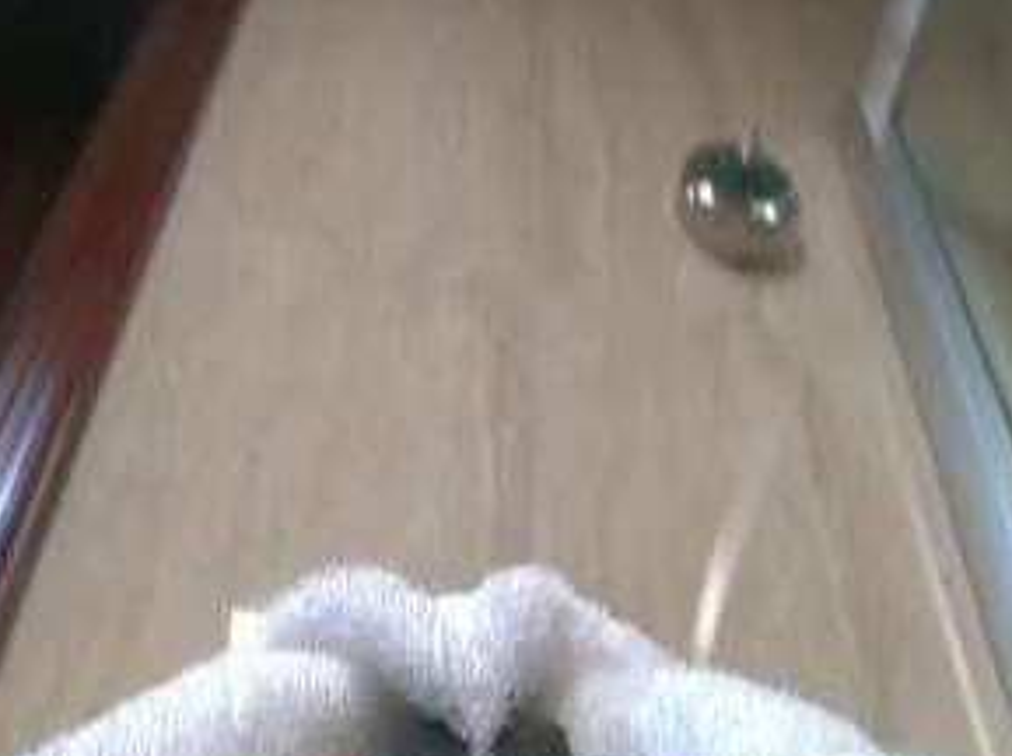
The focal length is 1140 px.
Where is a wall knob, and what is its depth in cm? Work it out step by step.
Position in the image: (744, 197)
Edges: (677, 204), (796, 204)
Size in the image = 796 − 677 = 119 px
Real size ≈ 8.1 cm
Distance = focal length × real size ÷ size in the image = 1140 × 8.1 ÷ 119 = 77.6 cm
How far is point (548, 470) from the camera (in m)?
0.604
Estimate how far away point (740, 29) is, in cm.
96.3
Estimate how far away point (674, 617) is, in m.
0.548
